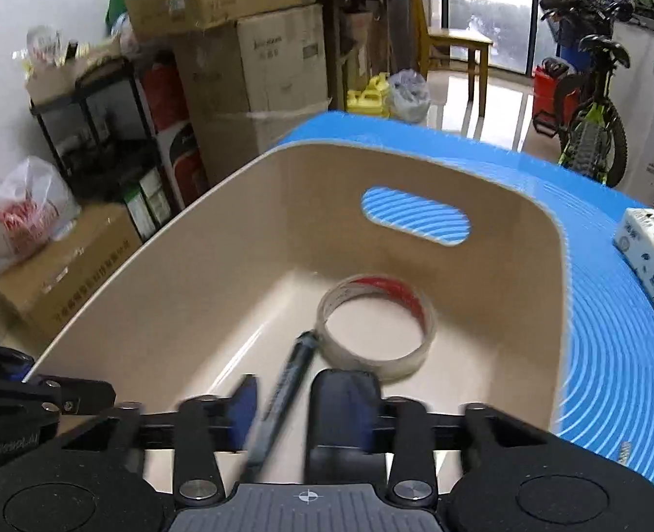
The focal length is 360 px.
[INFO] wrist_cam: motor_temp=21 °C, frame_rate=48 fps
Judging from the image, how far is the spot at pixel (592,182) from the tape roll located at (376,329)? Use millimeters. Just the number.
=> 435
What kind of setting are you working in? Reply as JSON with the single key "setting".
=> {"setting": "cluttered indoor room"}
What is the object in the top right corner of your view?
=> It is a bicycle, seen partly in frame.
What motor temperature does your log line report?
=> The log line reports a motor temperature of 21 °C.
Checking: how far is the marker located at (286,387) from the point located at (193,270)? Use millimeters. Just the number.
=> 100
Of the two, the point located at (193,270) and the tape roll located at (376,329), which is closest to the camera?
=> point located at (193,270)
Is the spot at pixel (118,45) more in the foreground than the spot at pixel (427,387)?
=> no
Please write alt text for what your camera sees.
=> A robot gripper reaches over a cream container holding a roll of tape and a dark pen, with cardboard boxes and a bicycle in the background.
